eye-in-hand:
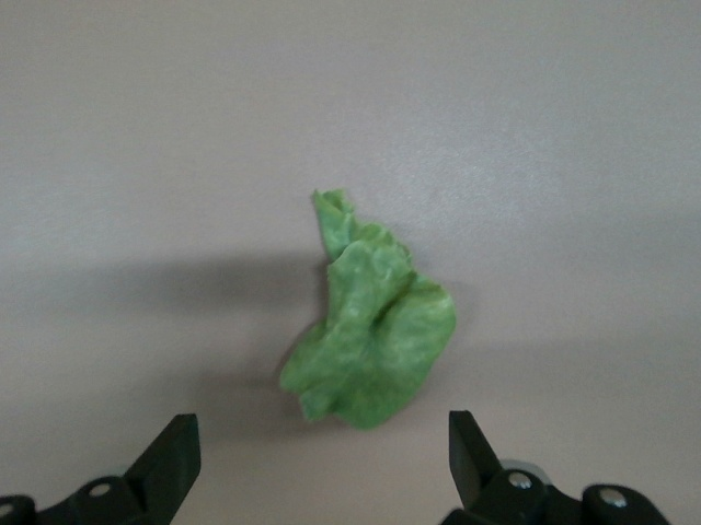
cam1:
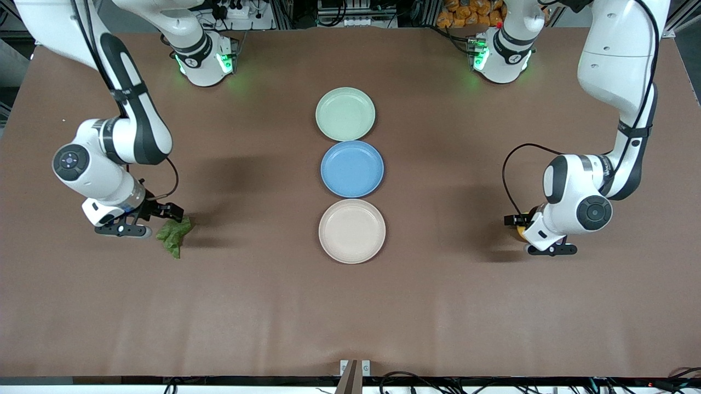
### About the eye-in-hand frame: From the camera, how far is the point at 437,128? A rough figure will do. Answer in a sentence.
From where the picture was taken, the point at 437,128 is about 9 in away.

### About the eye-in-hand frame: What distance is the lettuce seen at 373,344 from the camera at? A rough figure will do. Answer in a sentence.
Along the camera's viewing axis, the lettuce seen at 373,344 is 9 in out.

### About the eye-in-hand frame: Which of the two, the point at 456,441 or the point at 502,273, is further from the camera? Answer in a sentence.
Between the point at 456,441 and the point at 502,273, the one lying at greater depth is the point at 502,273.

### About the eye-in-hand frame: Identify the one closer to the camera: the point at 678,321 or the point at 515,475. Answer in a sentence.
Depth-wise, of the point at 678,321 and the point at 515,475, the nearer is the point at 515,475.

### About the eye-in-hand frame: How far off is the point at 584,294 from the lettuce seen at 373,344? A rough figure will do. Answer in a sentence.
The real-world distance between the lettuce seen at 373,344 and the point at 584,294 is approximately 5 in.

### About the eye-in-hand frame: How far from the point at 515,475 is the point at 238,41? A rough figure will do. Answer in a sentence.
Going straight from the point at 238,41 to the point at 515,475 covers 9 in.

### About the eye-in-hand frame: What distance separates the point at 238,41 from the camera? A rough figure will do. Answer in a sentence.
The estimated depth of the point at 238,41 from the camera is 9 in.

